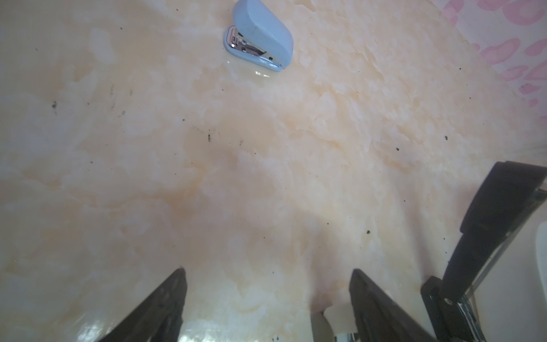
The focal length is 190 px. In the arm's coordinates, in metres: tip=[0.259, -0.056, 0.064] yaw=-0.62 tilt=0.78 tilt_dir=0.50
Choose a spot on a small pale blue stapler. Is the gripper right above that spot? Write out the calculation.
Small pale blue stapler: at (259, 39)
Spot straight below the gripper: (234, 258)
Gap right in the picture ~ 0.007 m
Gap up in the picture ~ 0.164 m
Picture right, in the arm's axes = (cos(yaw), sin(yaw)) = (cos(-0.62), sin(-0.62)) = (0.814, -0.581)
Picture up, in the arm's axes = (-sin(yaw), cos(yaw)) = (0.581, 0.814)
Move = gap right * picture right + gap up * picture up = 0.007 * (0.814, -0.581) + 0.164 * (0.581, 0.814) = (0.101, 0.129) m
Target = tip + move = (0.259, -0.056) + (0.101, 0.129) = (0.360, 0.073) m
Distance to move = sqrt(0.101**2 + 0.129**2) = 0.164 m
Lined up (within 0.02 m)? 0.164 >= 0.02, so no
